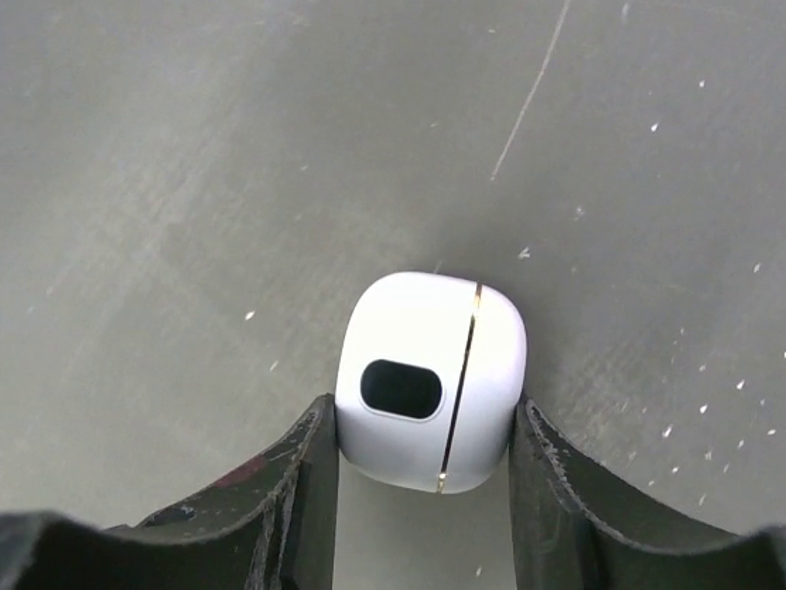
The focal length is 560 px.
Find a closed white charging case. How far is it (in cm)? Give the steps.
Location: (431, 382)
Edge pixels: (408, 487), (450, 277)
Apparent span = sqrt((450 - 408)**2 + (487 - 277)**2) = 214 px
Physical span ~ 5.2 cm
Distance from the camera = focal length * physical span / apparent span = 560 * 5.2 / 214 = 13.6 cm
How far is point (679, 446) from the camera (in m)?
0.154
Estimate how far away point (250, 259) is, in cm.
15.4
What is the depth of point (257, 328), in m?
0.156
